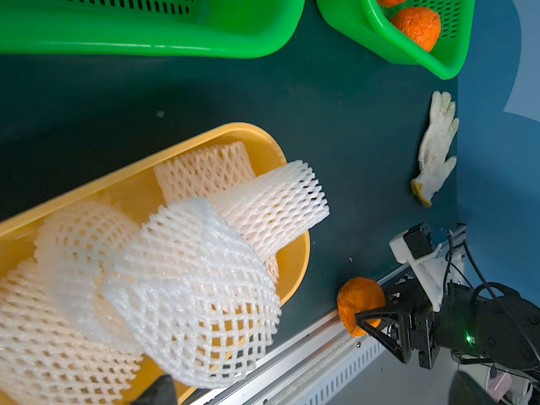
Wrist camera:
Is the target, the orange at pixel column 417, row 20, left or right of where the fingers are? right
How far ahead of the fingertips, along the gripper's axis, is the orange at pixel column 417, row 20 in cm? Number only. 42
